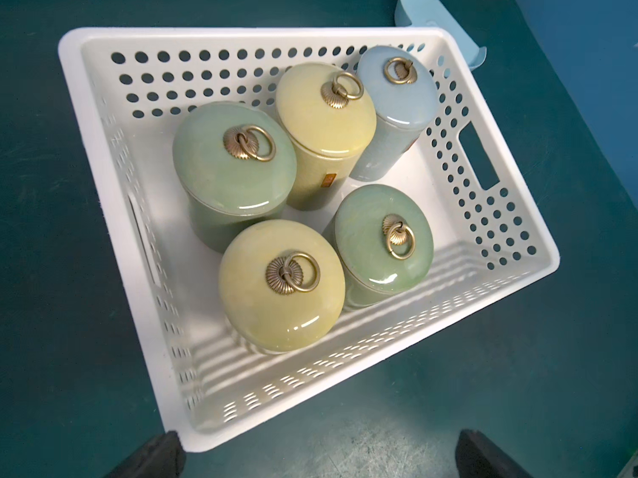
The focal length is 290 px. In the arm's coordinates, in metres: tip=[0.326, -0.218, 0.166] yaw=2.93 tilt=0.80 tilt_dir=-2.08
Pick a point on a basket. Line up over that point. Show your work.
Basket: pixel (315, 377)
Spot straight below the gripper: (282, 407)
Offset right in the image ~ 0.023 m
Offset up in the image ~ 0.014 m
Image right, in the arm's axes = (cos(yaw), sin(yaw)) = (cos(2.93), sin(2.93)) = (-0.978, 0.210)
Image up, in the arm's axes = (-sin(yaw), cos(yaw)) = (-0.210, -0.978)
Move = offset right * image right + offset up * image up = 0.023 * (-0.978, 0.210) + 0.014 * (-0.210, -0.978) = (-0.025, -0.009) m
Target = tip + move = (0.326, -0.218) + (-0.025, -0.009) = (0.301, -0.227) m
Length of the move = sqrt((-0.025)**2 + (-0.009)**2) = 0.027 m
Already lined up (within 0.02 m)? 0.027 >= 0.02, so no
